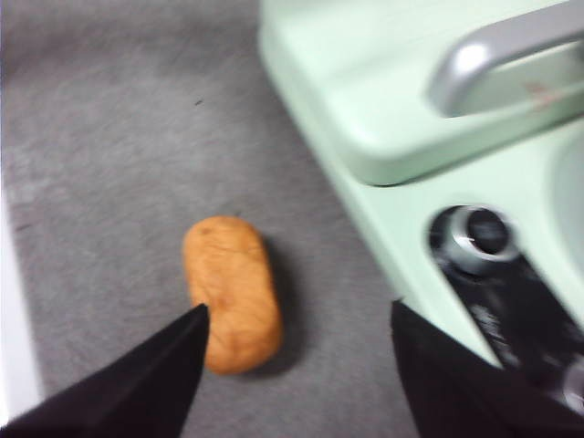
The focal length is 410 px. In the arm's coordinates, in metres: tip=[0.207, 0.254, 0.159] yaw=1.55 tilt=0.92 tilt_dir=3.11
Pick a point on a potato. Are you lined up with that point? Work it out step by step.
Potato: at (224, 251)
Going straight down, the gripper lands at: (295, 391)
Gap right in the picture ≈ -0.041 m
Gap up in the picture ≈ 0.065 m
Picture right, in the arm's axes = (cos(yaw), sin(yaw)) = (cos(1.55), sin(1.55)) = (0.021, 1.000)
Picture up, in the arm's axes = (-sin(yaw), cos(yaw)) = (-1.000, 0.021)
Move = gap right · picture right + gap up · picture up = -0.041 · (0.021, 1.000) + 0.065 · (-1.000, 0.021) = (-0.066, -0.040) m
New position = tip + move = (0.207, 0.254) + (-0.066, -0.040) = (0.141, 0.214) m
Distance to move = √((-0.066)² + (-0.040)²) = 0.077 m
Lined up (within 0.02 m)? 0.077 ≥ 0.02, so no
